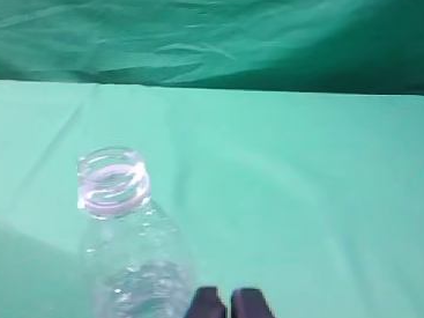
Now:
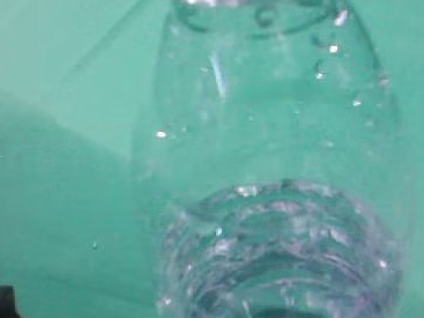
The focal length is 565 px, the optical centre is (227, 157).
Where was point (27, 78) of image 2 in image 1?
out of view
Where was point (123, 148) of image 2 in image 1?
[62, 242]
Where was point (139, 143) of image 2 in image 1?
[73, 238]
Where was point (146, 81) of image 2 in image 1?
[73, 192]
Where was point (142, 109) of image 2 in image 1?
[73, 213]
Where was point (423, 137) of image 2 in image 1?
[250, 216]
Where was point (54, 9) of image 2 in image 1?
out of view
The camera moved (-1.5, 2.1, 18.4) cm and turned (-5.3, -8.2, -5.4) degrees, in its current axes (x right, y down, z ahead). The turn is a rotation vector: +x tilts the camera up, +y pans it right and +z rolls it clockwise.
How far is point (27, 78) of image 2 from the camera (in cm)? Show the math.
Same point in image 1: out of view, so can't triangulate
Depth ≈ 37.6 cm
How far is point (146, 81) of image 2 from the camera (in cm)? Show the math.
Same point in image 1: (73, 192)
Lens distortion: small
With the camera's turn undone = (73, 192) rotated by (5.3, 8.2, 5.4) degrees = (157, 129)
Parallax in y = 129 - 81 = 48 px
Pixels from centre = 129 - 157 = -28 px
Depth = (focal length * move down - pixels from centre * move ahead) / parallax = (565 * 2.1 - (-28) * 18.4) / 48 = (1186.5 - (-515.2)) / 48 = 1701.7 / 48 = 35.5 cm
